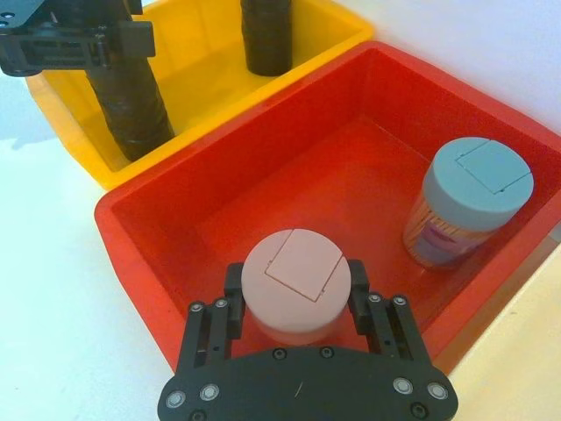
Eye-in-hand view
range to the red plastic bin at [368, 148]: 29.7 centimeters
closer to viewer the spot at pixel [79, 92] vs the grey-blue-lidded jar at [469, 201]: the grey-blue-lidded jar at [469, 201]
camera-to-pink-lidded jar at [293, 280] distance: 15.6 centimeters
